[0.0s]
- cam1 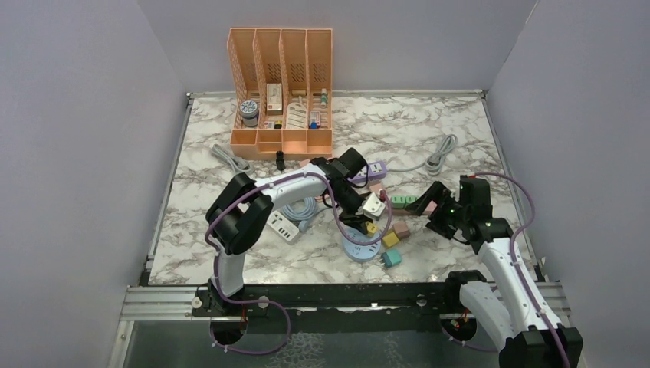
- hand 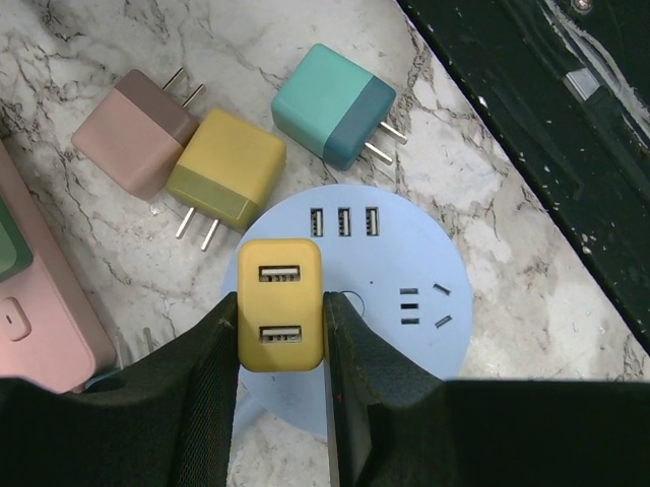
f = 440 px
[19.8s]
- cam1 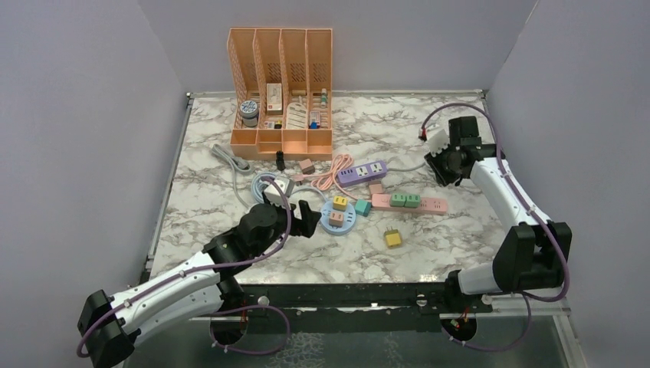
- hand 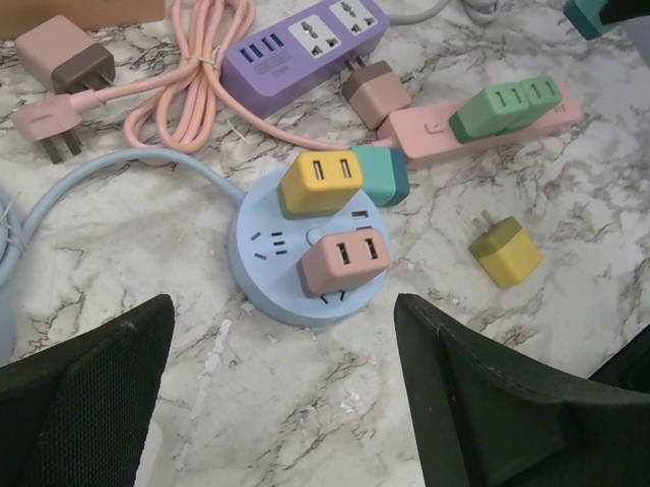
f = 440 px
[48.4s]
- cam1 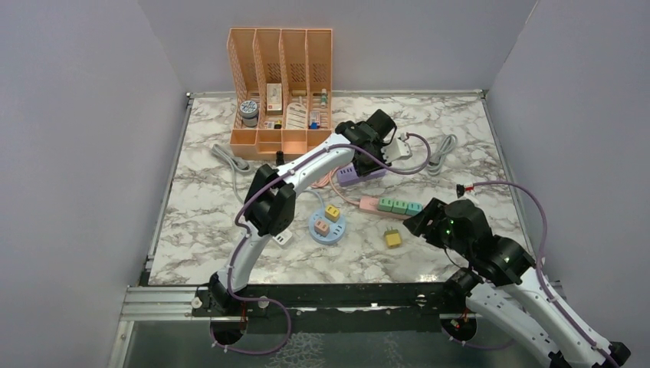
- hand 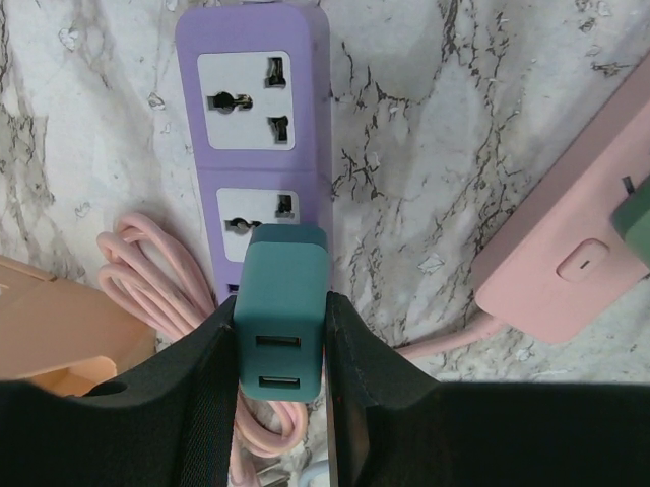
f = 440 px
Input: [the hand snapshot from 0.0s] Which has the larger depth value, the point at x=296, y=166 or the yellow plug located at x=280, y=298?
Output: the point at x=296, y=166
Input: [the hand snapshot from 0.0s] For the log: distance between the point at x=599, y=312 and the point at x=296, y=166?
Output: 16.9 cm
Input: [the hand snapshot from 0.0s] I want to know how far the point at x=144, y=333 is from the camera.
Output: 20.8 cm
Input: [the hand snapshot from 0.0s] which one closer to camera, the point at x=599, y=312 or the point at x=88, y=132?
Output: the point at x=88, y=132
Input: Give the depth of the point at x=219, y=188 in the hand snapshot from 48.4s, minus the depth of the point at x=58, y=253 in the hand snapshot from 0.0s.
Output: -2.9 cm
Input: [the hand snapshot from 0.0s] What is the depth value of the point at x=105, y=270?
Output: 21.0 cm
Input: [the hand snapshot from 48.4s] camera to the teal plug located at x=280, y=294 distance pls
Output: 12.3 cm
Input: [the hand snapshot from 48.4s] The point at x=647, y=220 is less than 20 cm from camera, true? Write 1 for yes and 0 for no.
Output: 1
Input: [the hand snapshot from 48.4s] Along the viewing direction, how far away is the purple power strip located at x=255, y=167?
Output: 16.7 cm
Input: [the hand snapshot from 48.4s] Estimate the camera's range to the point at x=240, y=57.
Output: 14.8 cm
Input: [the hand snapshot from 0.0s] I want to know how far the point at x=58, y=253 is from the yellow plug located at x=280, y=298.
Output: 13.5 cm
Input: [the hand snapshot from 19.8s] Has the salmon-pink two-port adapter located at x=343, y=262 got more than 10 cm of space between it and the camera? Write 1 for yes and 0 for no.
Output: 1
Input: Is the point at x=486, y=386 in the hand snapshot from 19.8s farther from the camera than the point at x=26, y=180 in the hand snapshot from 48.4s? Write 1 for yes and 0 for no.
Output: 0
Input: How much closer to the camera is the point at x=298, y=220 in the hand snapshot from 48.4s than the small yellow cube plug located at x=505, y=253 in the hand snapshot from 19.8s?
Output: 17.9 cm
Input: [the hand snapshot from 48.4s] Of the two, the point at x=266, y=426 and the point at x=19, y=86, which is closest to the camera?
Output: the point at x=19, y=86
